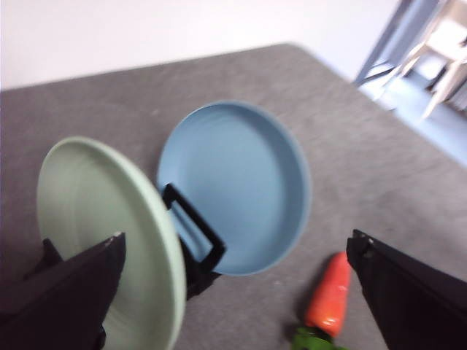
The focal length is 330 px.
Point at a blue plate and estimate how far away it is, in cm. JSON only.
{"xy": [234, 162], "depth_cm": 39.5}
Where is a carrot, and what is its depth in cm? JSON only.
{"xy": [325, 315], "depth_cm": 5.5}
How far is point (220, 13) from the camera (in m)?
0.736
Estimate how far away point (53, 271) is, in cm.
8.1
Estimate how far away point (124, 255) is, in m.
0.112
